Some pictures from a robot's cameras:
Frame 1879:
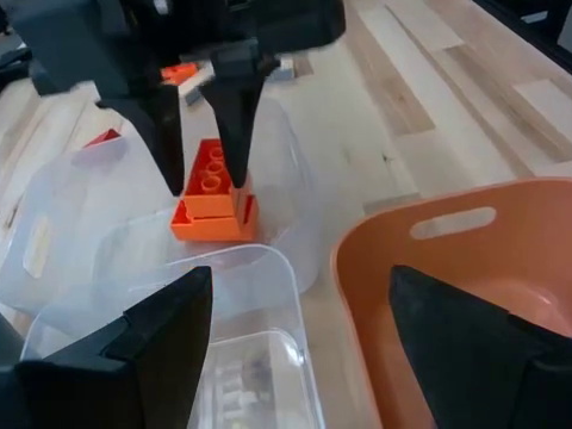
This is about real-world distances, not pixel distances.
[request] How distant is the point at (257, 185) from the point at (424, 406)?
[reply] The point at (424, 406) and the point at (257, 185) are 21.7 cm apart.
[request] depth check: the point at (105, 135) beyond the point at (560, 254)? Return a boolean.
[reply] True
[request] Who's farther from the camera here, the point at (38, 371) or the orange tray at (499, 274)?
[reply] Comparing how far the point at (38, 371) and the orange tray at (499, 274) are from the camera, the farther is the orange tray at (499, 274).
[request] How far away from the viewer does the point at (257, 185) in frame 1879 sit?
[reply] The depth of the point at (257, 185) in frame 1879 is 35.1 cm.
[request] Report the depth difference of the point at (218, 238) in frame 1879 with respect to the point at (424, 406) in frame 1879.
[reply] From the camera, the point at (218, 238) in frame 1879 is more distant than the point at (424, 406) in frame 1879 by 8.1 cm.
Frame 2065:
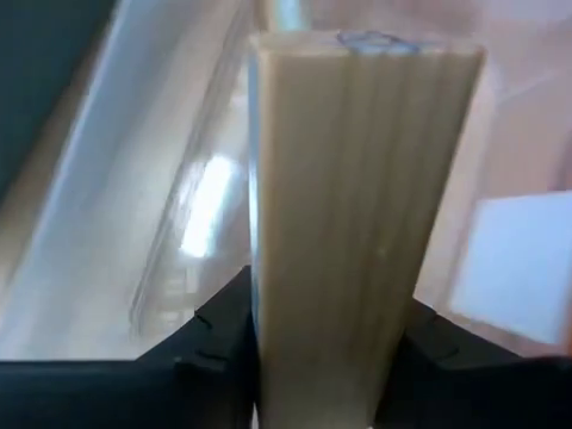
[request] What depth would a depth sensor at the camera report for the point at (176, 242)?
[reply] Seen from the camera, the point at (176, 242) lies at a depth of 15.4 cm.
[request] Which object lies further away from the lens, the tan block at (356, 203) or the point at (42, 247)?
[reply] Of the tan block at (356, 203) and the point at (42, 247), the one sitting further away is the point at (42, 247).
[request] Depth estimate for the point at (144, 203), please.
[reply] Measured from the camera, the point at (144, 203) is 15.3 cm away.
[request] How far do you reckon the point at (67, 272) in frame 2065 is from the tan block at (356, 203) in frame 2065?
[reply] Taking depth into account, the point at (67, 272) in frame 2065 and the tan block at (356, 203) in frame 2065 are 13.7 cm apart.
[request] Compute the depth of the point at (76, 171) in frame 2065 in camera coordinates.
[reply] The distance from the camera to the point at (76, 171) in frame 2065 comes out to 15.0 cm.
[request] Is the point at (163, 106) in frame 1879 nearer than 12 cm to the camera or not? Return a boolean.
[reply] False
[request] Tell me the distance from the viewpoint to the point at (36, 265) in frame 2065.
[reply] The depth at the point at (36, 265) in frame 2065 is 14.5 cm.
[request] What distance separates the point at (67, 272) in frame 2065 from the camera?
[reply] The distance from the camera to the point at (67, 272) in frame 2065 comes out to 14.7 cm.
